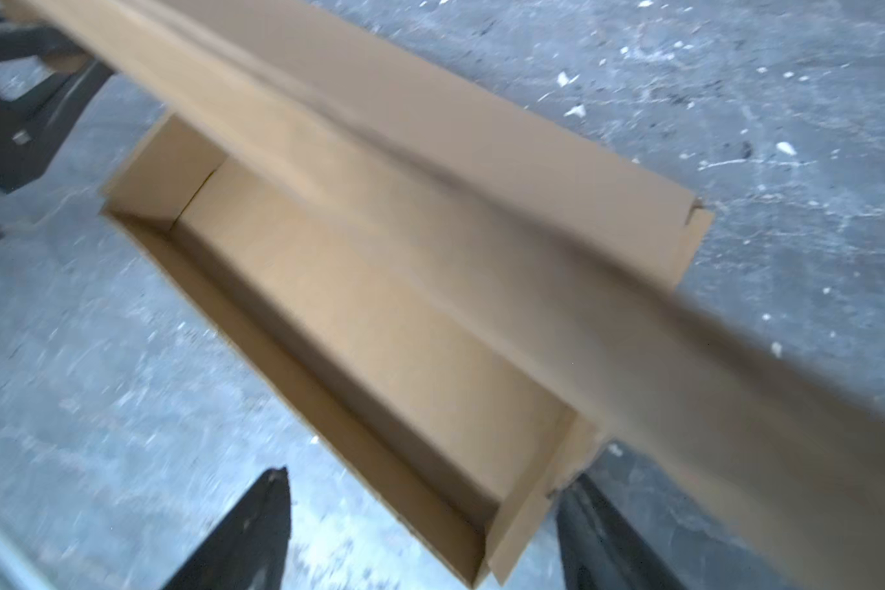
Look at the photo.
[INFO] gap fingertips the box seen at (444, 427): 12.9 centimetres
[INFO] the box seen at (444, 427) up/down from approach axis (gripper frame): 8.8 centimetres down
